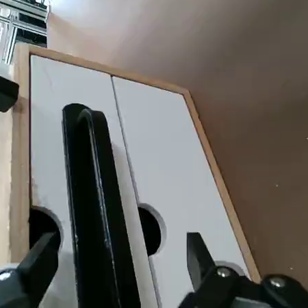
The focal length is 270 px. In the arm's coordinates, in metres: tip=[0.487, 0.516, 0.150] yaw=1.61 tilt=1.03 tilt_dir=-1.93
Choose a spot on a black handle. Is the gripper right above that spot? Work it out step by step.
Black handle: at (89, 184)
Spot straight below the gripper: (123, 237)
Error right in the image ~ -0.033 m
Error up in the image ~ 0.032 m
Image right, in the arm's axes = (cos(yaw), sin(yaw)) = (cos(1.61), sin(1.61)) = (-0.039, 0.999)
Image up, in the arm's axes = (-sin(yaw), cos(yaw)) = (-0.999, -0.039)
Move = error right * image right + error up * image up = -0.033 * (-0.039, 0.999) + 0.032 * (-0.999, -0.039) = (-0.031, -0.034) m
Target = tip + move = (0.487, 0.516) + (-0.031, -0.034) = (0.456, 0.482) m
Length of the move = sqrt((-0.031)**2 + (-0.034)**2) = 0.046 m
Lined up (within 0.02 m)? 0.046 >= 0.02, so no
